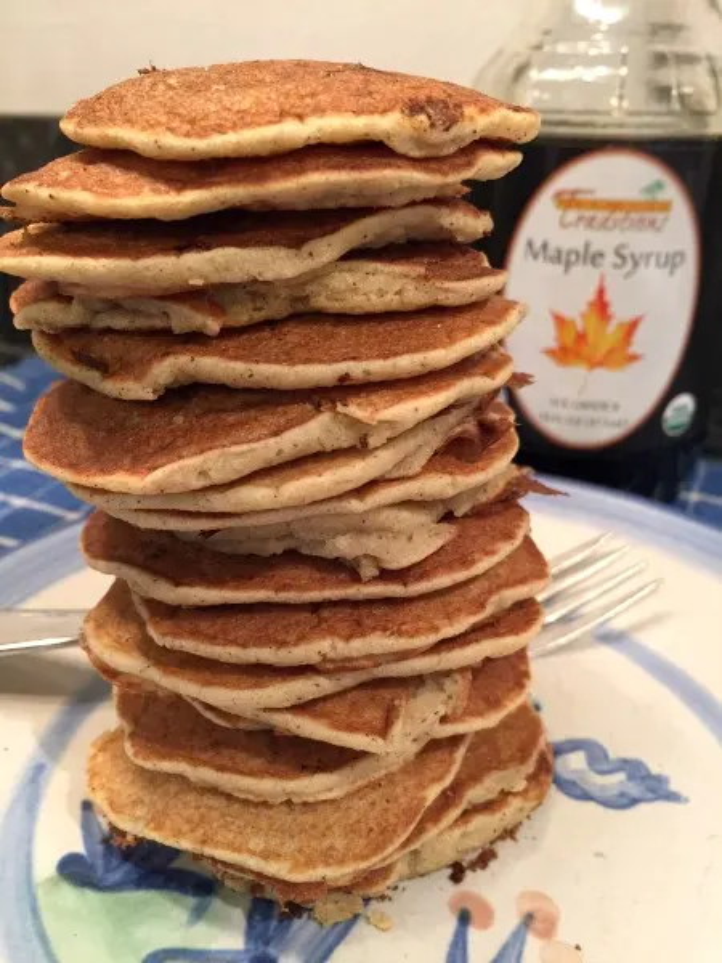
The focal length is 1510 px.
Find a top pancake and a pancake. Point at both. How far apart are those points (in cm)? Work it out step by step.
Top pancake: at (289, 111), depth ≈ 27.7 cm
Pancake: at (275, 297), depth ≈ 29.3 cm
Offset in the image plane ≈ 3.2 cm
Depth offset = 29.3 - 27.7 = 1.6 cm
Distance = √(offset in the image plane² + depth offset²) = √(3.2² + 1.6²) = 3.6 cm
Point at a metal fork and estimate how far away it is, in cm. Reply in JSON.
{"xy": [589, 591], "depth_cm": 41.8}
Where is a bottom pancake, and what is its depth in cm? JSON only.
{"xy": [405, 869], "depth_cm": 32.7}
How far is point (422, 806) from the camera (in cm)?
32.1
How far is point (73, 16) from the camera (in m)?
0.588
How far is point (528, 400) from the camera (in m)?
0.481
